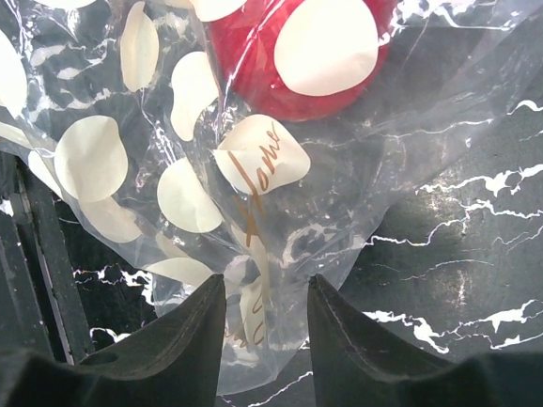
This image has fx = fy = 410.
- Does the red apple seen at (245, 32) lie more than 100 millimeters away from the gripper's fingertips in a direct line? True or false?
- false
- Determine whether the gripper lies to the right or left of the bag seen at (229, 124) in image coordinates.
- right
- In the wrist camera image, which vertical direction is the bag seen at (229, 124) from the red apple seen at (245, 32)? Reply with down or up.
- down
